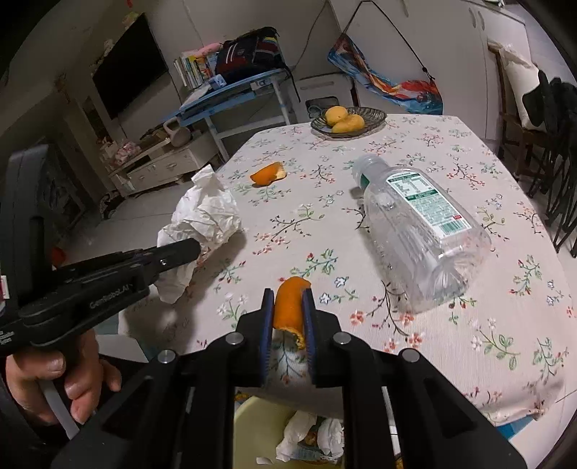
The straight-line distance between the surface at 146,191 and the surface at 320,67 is 2093 millimetres.
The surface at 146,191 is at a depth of 2041 millimetres.
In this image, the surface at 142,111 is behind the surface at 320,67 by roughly 555 millimetres.
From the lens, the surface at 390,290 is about 149 millimetres away.
